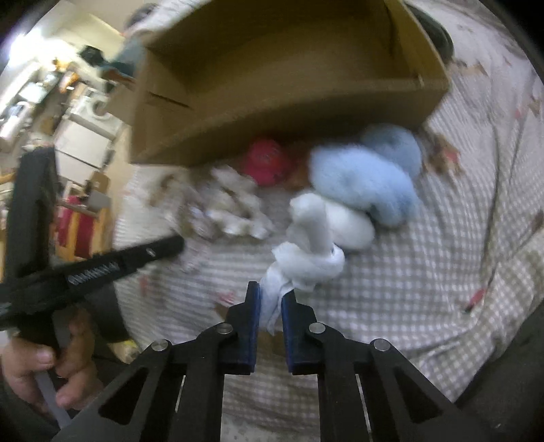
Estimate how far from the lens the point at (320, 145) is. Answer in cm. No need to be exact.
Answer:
Approximately 16 cm.
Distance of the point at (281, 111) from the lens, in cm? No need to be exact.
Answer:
Looks like 11 cm.
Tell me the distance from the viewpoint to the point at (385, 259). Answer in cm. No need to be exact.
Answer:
Roughly 11 cm.
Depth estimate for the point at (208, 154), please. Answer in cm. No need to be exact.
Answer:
19 cm from the camera.
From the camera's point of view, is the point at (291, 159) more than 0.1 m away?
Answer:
Yep.
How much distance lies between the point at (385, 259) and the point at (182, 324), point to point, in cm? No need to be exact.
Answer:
Best guess: 17 cm.
